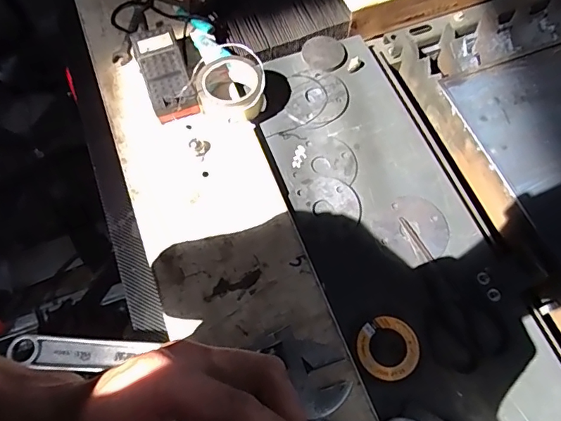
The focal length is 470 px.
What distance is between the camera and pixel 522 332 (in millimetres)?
622

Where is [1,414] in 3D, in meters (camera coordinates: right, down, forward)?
(-0.144, 0.106, 0.244)

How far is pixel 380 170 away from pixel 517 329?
294mm

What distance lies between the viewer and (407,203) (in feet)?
2.318

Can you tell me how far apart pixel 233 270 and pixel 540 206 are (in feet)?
1.464

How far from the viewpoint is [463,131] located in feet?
2.545

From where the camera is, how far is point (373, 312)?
0.637 m

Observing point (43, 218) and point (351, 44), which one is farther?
point (43, 218)

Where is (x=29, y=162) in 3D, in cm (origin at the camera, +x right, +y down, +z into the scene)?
(-85.4, -16.4, 160.2)

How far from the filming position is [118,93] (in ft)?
2.527

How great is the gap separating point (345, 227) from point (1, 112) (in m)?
1.442

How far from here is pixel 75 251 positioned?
1.496m

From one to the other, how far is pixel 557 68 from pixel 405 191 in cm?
33.1

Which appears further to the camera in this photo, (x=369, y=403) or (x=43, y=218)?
(x=43, y=218)

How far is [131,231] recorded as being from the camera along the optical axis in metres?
0.716

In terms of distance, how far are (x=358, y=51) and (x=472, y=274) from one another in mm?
422

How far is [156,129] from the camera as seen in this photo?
0.732 metres

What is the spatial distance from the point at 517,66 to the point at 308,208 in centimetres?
42.4

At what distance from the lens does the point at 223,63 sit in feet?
2.427

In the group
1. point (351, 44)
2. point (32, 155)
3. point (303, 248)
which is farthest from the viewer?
point (32, 155)

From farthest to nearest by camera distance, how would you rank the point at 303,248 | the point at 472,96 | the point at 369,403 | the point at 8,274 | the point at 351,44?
1. the point at 8,274
2. the point at 351,44
3. the point at 472,96
4. the point at 303,248
5. the point at 369,403

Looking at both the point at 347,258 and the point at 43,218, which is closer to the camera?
the point at 347,258

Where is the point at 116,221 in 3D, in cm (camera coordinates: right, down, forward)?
(-25.2, 1.7, 72.4)
